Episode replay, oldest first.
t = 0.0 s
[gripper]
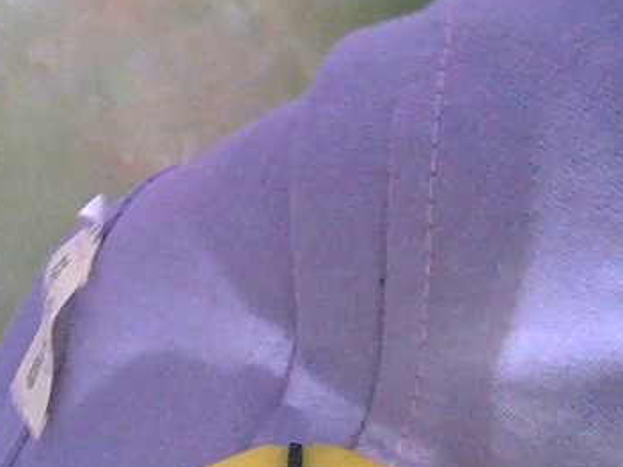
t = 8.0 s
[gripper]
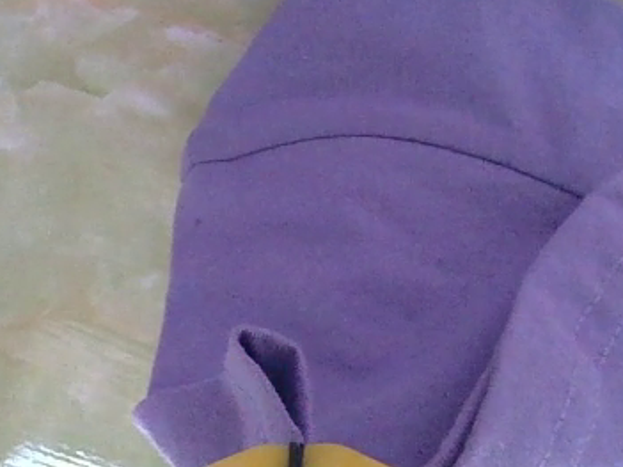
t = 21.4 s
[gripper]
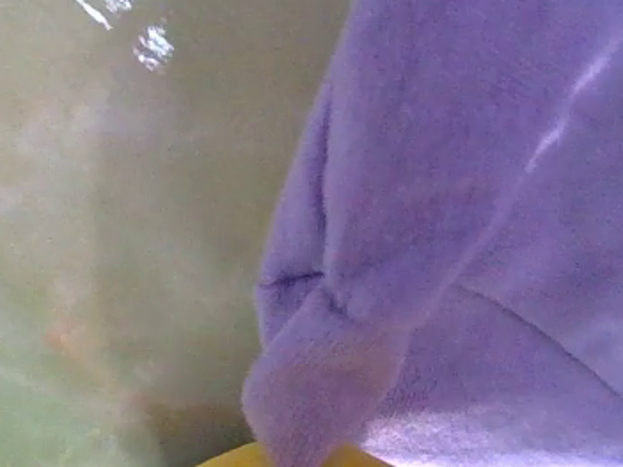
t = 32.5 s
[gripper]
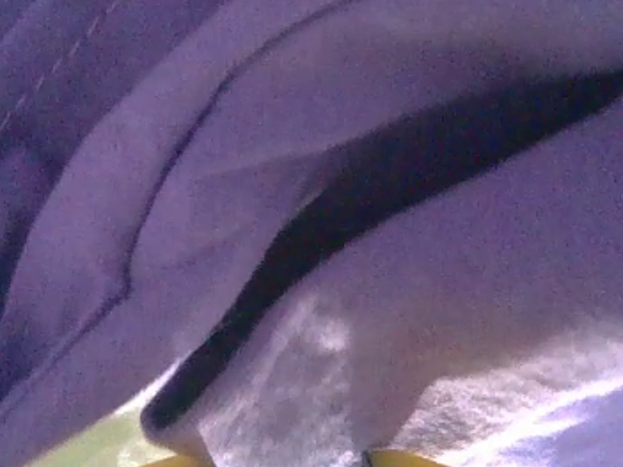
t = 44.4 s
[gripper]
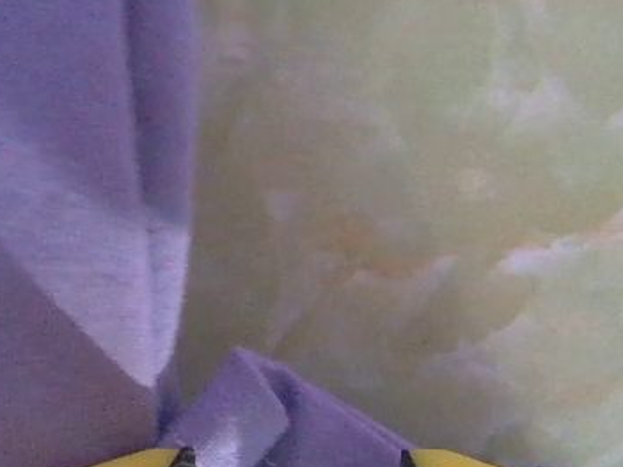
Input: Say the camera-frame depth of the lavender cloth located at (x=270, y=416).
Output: 10.4 cm
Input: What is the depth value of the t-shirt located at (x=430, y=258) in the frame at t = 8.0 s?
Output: 21.4 cm
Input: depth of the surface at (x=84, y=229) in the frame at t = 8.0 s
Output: 21.7 cm
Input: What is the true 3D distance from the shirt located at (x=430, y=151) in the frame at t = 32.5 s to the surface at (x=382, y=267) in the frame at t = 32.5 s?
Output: 1.4 cm
